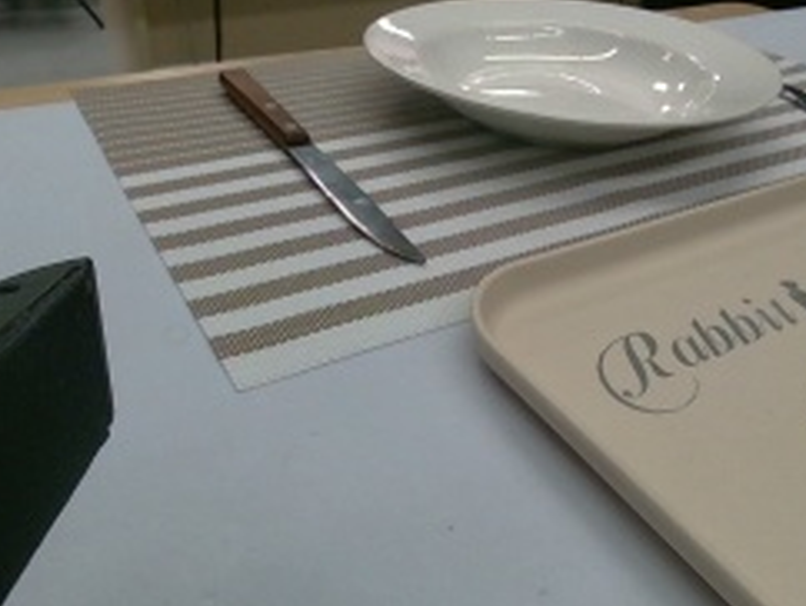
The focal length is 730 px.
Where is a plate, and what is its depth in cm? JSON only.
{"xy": [571, 61], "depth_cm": 44.0}
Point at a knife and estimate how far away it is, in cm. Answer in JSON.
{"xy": [324, 164], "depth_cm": 32.4}
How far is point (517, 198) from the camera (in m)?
0.311
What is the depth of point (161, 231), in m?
0.276
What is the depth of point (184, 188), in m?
0.306
